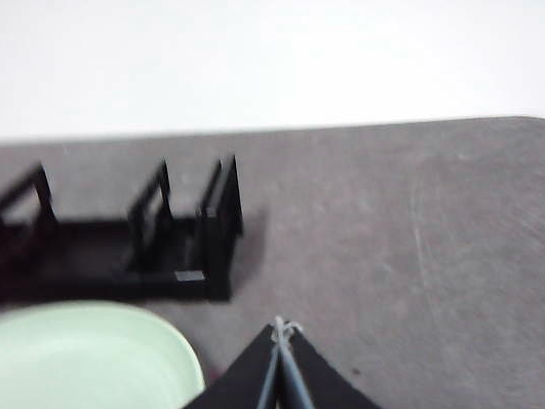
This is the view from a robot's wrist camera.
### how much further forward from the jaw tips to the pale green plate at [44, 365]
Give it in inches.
5.9 inches ahead.

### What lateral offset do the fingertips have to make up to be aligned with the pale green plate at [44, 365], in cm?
I'd say 16.1 centimetres to the left.

